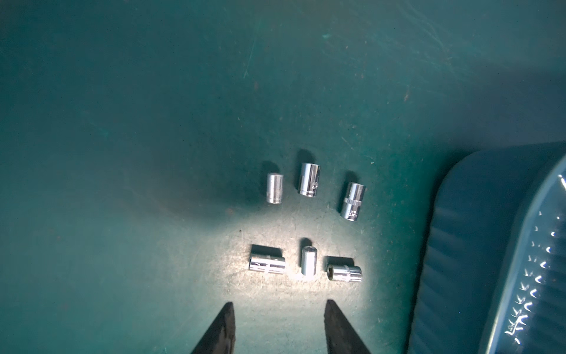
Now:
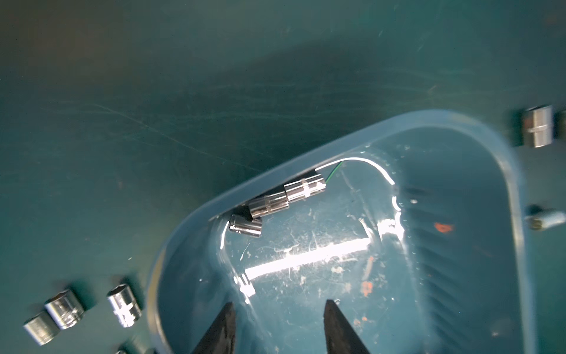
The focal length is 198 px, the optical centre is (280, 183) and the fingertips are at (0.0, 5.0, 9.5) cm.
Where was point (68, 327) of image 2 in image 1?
[306, 196]
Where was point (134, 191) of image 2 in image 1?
[410, 109]
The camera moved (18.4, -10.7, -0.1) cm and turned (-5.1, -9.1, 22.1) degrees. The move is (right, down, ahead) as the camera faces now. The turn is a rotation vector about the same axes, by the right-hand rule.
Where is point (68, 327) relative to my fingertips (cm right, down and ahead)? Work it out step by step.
Match in image 1: (306, 196)
Lens distortion: small
Corrected for the turn = (306, 196) rotated by (5.1, 9.1, -22.1) degrees = (338, 162)
Disparity in x = 338 - 68 = 270 px
Pixels from centre = 338 - 280 = 58 px
Depth = (focal length × move right - pixels from centre × move ahead) / disparity = (198 × 18.4 - 58 × (-0.1)) / 270 = (3643.2 - (-5.8)) / 270 = 3649 / 270 = 13.5 cm
Right of the camera ≈ -14.6 cm
Down from the camera ≈ 9.2 cm
Offset = (right, down, depth) - fingertips = (-14.6, 9.2, 13.5) - (0.0, 5.0, 9.5) = (-14.6, 4.2, 4.0) cm
Between the fingers? no
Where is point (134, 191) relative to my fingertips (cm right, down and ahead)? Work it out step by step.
Match in image 1: (410, 109)
Lens distortion: small
Corrected for the turn = (410, 109) rotated by (5.1, 9.1, -22.1) degrees = (419, 19)
Disparity in x = 419 - 134 = 285 px
Pixels from centre = 419 - 280 = 139 px
Depth = (focal length × move right - pixels from centre × move ahead) / disparity = (198 × 18.4 - 139 × (-0.1)) / 285 = (3643.2 - (-13.9)) / 285 = 3657.1 / 285 = 12.8 cm
Right of the camera = (x - centre x) × depth / focal length = (134 - 280) × 12.8 / 198 = -9.4 cm
Down from the camera = (y - centre y) × depth / focal length = (191 - 183) × 12.8 / 198 = 0.5 cm
Offset = (right, down, depth) - fingertips = (-9.4, 0.5, 12.8) - (0.0, 5.0, 9.5) = (-9.4, -4.5, 3.3) cm
Between the fingers? no
